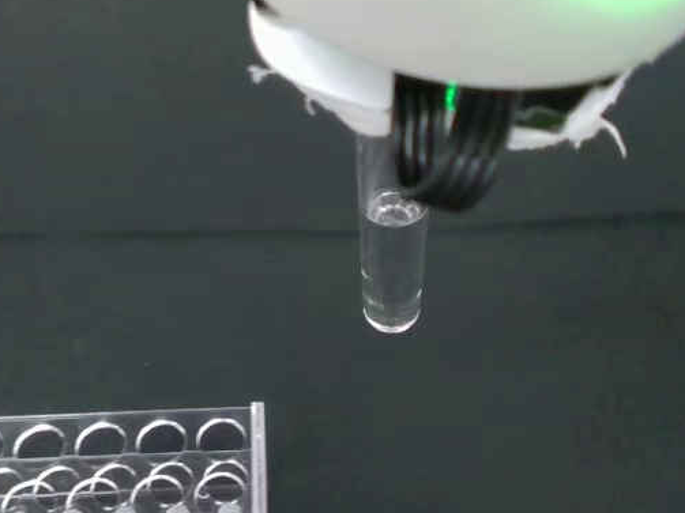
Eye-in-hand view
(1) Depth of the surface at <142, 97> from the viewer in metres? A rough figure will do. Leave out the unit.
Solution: 0.60
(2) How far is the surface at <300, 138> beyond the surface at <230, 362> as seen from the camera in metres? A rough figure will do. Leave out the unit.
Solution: 0.13
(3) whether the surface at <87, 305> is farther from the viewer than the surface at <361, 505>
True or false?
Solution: True
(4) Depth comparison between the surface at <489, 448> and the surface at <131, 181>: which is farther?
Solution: surface at <131, 181>
